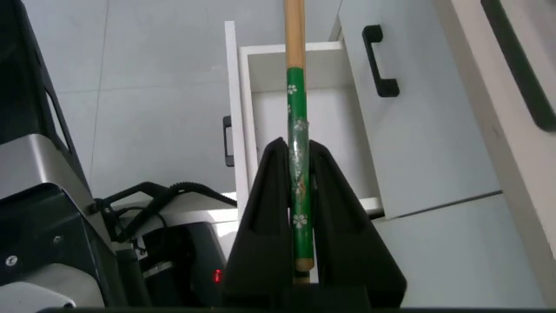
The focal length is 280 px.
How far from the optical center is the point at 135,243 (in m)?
0.703

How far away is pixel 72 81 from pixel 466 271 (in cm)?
130.9

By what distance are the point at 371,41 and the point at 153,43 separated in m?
0.996

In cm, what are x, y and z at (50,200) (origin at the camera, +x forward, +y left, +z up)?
(23.4, 18.6, -3.5)

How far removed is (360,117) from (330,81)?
10.6 centimetres

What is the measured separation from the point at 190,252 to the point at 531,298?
63.8 cm

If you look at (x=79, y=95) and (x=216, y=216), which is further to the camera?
(x=79, y=95)

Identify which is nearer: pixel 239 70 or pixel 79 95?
pixel 239 70

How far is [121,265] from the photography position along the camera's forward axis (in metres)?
0.288

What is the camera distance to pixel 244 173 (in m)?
0.415

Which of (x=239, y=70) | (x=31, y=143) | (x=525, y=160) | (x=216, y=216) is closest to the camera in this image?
(x=525, y=160)

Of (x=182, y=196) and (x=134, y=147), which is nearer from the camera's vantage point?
(x=182, y=196)

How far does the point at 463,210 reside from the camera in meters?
0.244

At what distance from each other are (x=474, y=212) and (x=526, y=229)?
5.9 cm

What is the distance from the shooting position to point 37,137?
0.228 meters

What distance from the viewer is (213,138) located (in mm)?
981

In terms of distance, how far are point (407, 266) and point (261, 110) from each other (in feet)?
1.382

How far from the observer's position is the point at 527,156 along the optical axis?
0.559ft

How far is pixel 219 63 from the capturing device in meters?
1.053

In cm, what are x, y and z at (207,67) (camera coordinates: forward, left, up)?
(105.2, 25.4, 33.8)

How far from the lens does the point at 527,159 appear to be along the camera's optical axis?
17.0 centimetres

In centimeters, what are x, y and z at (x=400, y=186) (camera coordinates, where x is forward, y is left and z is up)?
(35.3, -15.6, -3.5)

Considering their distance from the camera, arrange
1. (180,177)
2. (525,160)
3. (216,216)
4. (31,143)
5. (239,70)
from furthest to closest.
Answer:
(180,177), (216,216), (239,70), (31,143), (525,160)
